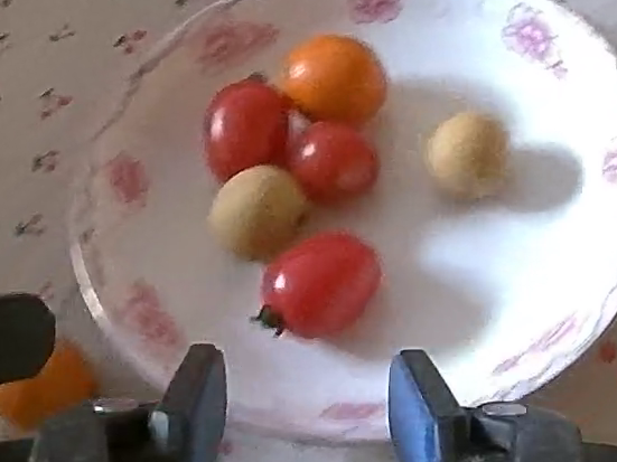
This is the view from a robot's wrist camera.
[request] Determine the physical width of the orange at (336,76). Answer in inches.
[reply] roughly 1.4 inches
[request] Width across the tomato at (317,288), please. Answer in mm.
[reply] roughly 33 millimeters
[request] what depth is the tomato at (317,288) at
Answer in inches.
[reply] roughly 9.4 inches
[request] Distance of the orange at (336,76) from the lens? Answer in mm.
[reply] roughly 280 millimeters
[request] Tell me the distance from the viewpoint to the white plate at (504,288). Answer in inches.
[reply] roughly 9.9 inches
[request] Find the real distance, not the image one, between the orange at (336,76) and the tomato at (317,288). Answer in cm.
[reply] roughly 7.8 centimeters
